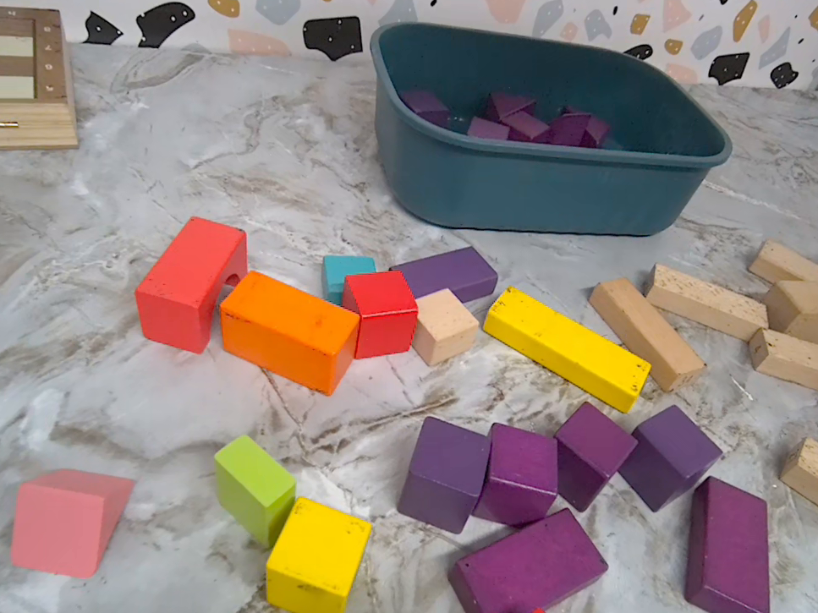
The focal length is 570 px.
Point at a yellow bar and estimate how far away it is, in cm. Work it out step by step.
Location: (556, 341)
Edge pixels: (493, 304), (640, 390)
Size in the image = sqrt((640 - 493)**2 + (390 - 304)**2) = 170 px
Actual size ~ 8.9 cm
Depth = focal length * actual size / size in the image = 570 * 8.9 / 170 = 29.8 cm
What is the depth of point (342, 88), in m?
0.480
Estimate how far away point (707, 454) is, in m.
0.260
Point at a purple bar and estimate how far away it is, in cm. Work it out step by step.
Location: (528, 570)
Edge pixels: (463, 607), (587, 535)
Size in the image = sqrt((587 - 463)**2 + (607 - 535)**2) = 143 px
Actual size ~ 6.0 cm
Depth = focal length * actual size / size in the image = 570 * 6.0 / 143 = 23.9 cm
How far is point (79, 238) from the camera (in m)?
0.310
